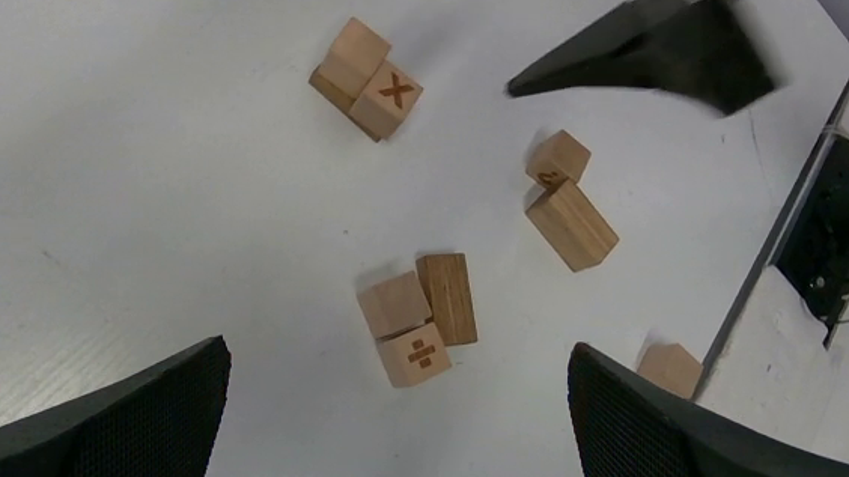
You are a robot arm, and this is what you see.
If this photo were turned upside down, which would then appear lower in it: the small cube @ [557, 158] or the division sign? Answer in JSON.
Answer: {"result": "the small cube"}
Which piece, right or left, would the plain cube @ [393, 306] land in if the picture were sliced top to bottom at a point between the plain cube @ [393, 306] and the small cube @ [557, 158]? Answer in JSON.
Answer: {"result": "left"}
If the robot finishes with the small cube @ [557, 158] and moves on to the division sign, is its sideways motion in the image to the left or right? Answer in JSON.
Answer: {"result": "left"}
